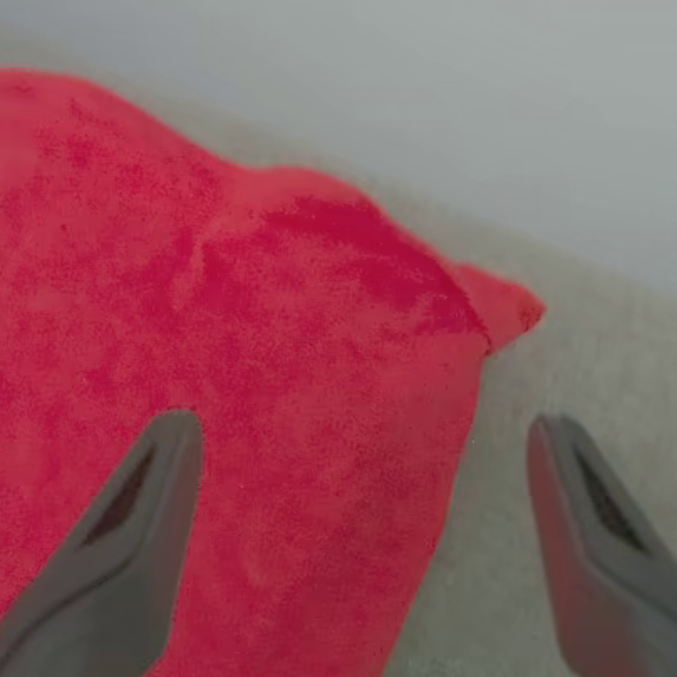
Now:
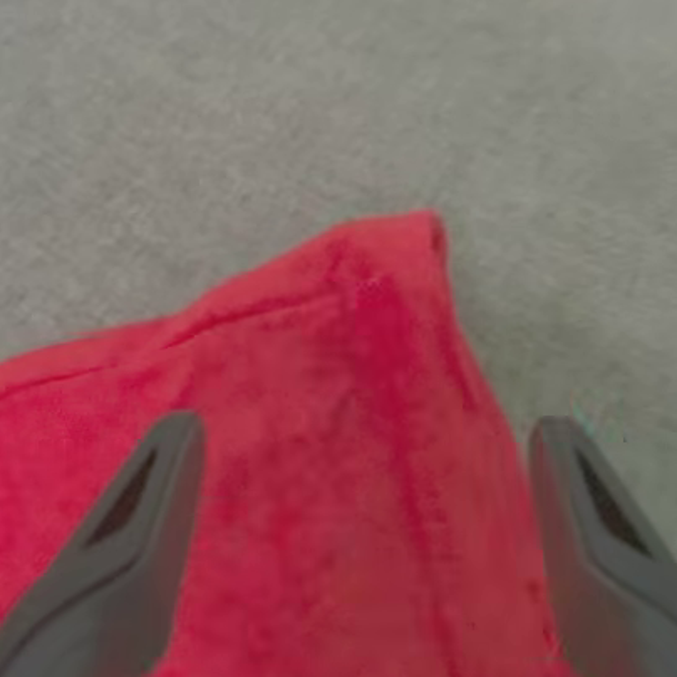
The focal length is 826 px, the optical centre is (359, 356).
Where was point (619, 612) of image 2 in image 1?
on the gripper
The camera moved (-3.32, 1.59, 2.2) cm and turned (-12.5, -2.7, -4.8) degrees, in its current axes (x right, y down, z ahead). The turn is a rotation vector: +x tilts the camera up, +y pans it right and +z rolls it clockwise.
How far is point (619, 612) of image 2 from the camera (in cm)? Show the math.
In image 1: it moves with the camera, so can't triangulate
Estimated depth ≈ 7.8 cm
